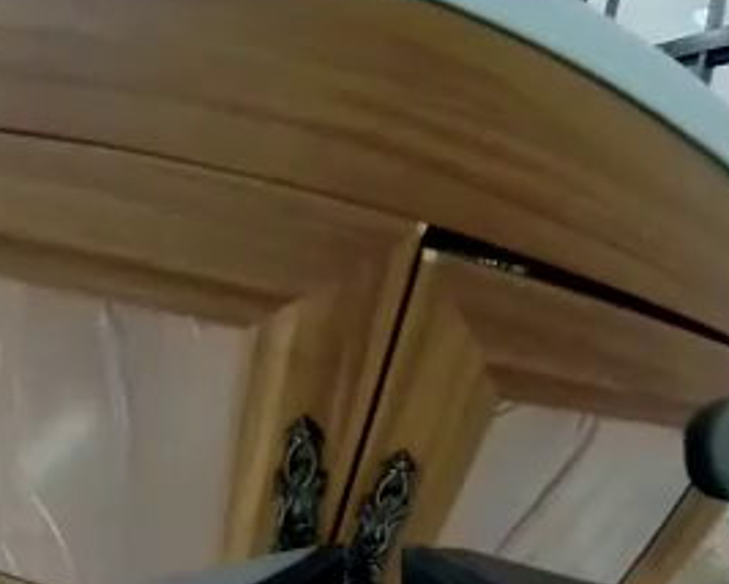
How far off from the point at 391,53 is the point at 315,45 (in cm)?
2.3

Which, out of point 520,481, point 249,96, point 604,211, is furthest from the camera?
point 520,481

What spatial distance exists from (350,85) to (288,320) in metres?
0.079

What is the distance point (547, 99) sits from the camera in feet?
0.428

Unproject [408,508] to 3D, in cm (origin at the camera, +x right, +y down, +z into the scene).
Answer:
(1.9, 9.4, 16.3)

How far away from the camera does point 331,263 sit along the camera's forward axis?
0.451 feet

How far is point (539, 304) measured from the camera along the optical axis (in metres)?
0.149

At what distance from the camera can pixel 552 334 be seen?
0.153 meters

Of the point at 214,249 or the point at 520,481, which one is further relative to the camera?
the point at 520,481

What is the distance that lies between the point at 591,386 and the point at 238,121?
0.559 feet

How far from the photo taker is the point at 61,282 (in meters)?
0.130

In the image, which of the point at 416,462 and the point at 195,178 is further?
the point at 416,462

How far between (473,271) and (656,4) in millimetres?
5183

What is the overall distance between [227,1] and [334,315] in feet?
0.347

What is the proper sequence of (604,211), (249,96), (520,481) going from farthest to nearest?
(520,481)
(604,211)
(249,96)

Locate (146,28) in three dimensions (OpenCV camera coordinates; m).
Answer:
(-0.066, -0.081, 0.109)

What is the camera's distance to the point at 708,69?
2613 mm

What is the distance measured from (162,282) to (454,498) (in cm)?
15.1

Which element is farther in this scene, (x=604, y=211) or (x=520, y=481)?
(x=520, y=481)

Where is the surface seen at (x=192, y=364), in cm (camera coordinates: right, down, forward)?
(-6.4, 2.6, 14.4)

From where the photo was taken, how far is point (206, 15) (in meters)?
0.111

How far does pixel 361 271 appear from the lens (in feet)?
0.456

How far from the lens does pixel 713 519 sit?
20.5cm
